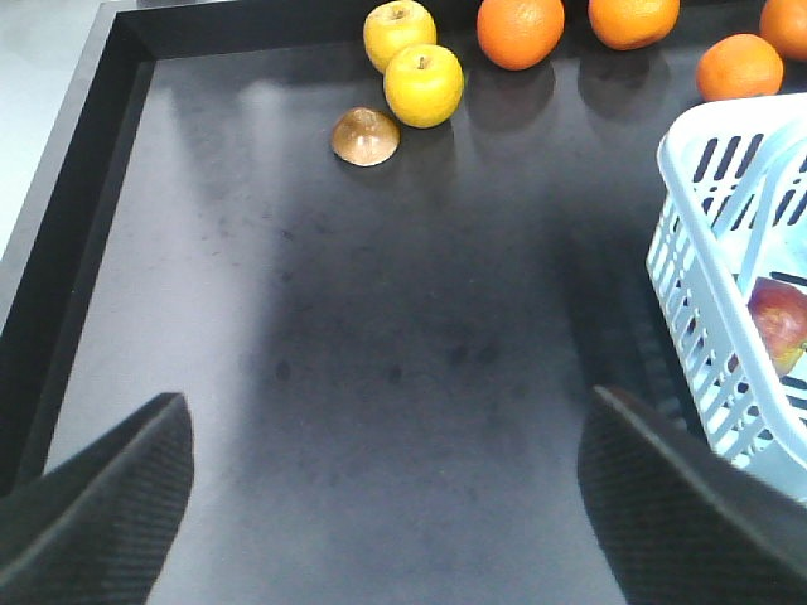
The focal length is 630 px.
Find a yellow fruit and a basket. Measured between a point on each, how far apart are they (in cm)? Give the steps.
Yellow fruit: at (424, 81), depth ≈ 60.6 cm
Basket: at (701, 261), depth ≈ 38.1 cm
Gap in the image plane ≈ 23.7 cm
Depth gap = 60.6 - 38.1 = 22.5 cm
Total distance = √(gap in the image plane² + depth gap²) = √(23.7² + 22.5²) = 32.7 cm
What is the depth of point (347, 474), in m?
0.451
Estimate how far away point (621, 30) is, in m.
0.659
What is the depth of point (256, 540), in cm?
43.1
